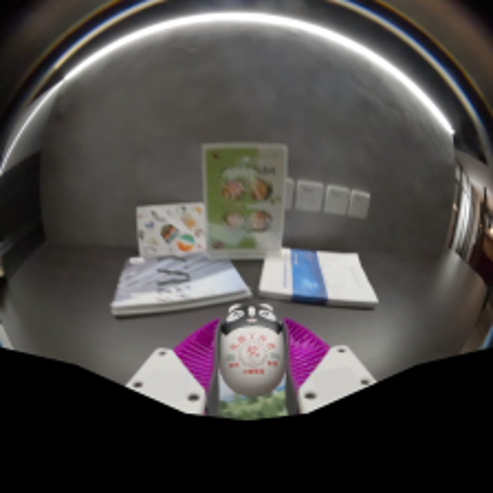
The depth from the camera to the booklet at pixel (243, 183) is 47.1 centimeters.
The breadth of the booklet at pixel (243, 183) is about 20.2 centimeters.
